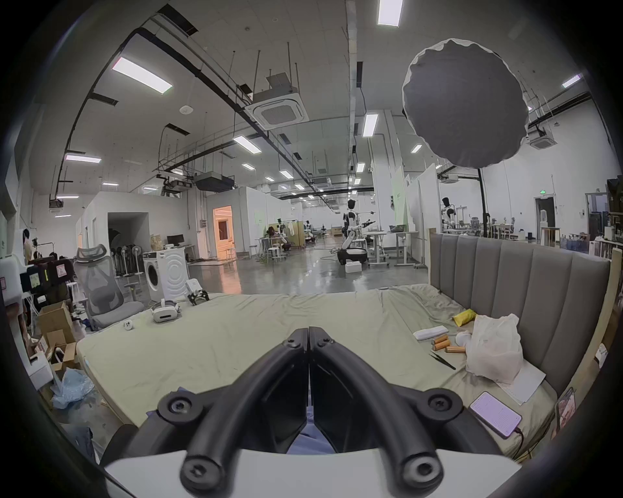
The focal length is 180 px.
Prompt: is point column 286, row 297 more distant from the lens than the yellow packet near column 465, row 316
Answer in JSON.
Response: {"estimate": true}

Prompt: How far do you reckon the yellow packet near column 465, row 316 is from point column 171, row 195? In m, please. Answer in JSON.
Response: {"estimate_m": 9.55}

Prompt: Is point column 265, row 197 in front of point column 158, row 280, as seen from the camera? Answer in JSON.
Response: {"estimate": false}

Prompt: Tell me how far into the scene point column 295, row 289 sits, measured from the camera. In m, please. Answer in JSON.
Response: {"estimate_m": 2.97}

Prompt: Measure the straight-line distance from point column 231, row 173 to point column 158, row 280. In m, please. Answer in JSON.
Response: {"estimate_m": 6.70}

Prompt: Depth of point column 231, row 173 from the viewer? In m, please. Answer in JSON.
Response: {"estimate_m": 7.44}

Prompt: how far between point column 265, row 197 and point column 212, row 269
In m, please. Answer in JSON.
Response: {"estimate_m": 3.93}

Prompt: Kindly provide the distance between point column 295, row 289 and point column 286, row 297. In m, please. Answer in JSON.
Response: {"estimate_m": 1.80}

